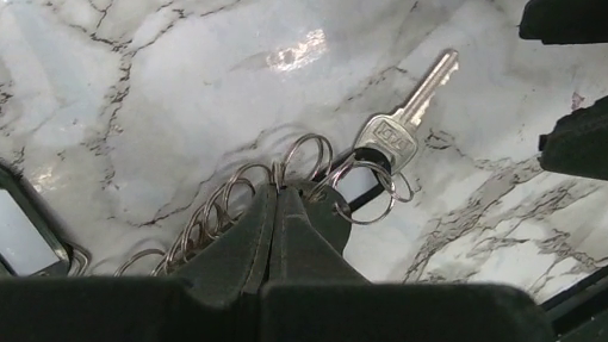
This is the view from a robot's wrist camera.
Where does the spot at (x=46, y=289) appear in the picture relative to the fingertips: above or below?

below

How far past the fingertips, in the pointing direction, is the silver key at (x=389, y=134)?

1.3 inches

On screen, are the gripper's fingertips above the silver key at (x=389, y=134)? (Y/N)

N

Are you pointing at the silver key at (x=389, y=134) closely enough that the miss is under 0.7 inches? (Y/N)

N

